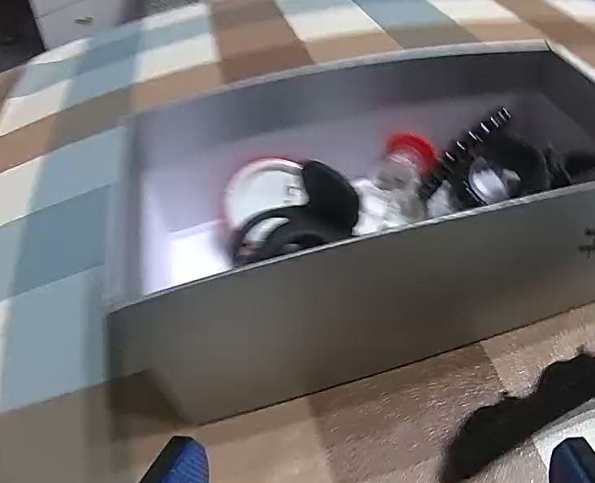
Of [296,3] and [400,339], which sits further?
[296,3]

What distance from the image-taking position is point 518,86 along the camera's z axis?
20.5 centimetres

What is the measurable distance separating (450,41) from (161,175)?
25.0 centimetres

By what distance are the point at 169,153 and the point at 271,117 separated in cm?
4.3

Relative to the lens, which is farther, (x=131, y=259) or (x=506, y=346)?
(x=506, y=346)

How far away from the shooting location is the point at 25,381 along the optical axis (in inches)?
7.05

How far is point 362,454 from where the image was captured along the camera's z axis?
0.466 feet

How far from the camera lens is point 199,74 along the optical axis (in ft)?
1.13

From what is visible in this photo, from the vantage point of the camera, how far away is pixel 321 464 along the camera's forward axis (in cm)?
14.2

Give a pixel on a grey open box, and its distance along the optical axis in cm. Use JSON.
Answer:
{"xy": [403, 278], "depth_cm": 13.0}

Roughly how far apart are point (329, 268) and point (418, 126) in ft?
0.38

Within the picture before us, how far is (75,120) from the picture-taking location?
0.33 m

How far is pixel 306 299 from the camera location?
12.5cm

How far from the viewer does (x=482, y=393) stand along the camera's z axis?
15.0cm

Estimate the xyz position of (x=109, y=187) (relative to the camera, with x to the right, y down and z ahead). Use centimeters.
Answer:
(-10.4, -3.2, 26.1)

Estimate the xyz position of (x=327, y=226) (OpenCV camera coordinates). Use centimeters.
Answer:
(1.0, -0.5, 17.0)

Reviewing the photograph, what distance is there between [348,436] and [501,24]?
0.36m

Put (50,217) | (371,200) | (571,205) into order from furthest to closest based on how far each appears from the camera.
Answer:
(50,217)
(371,200)
(571,205)
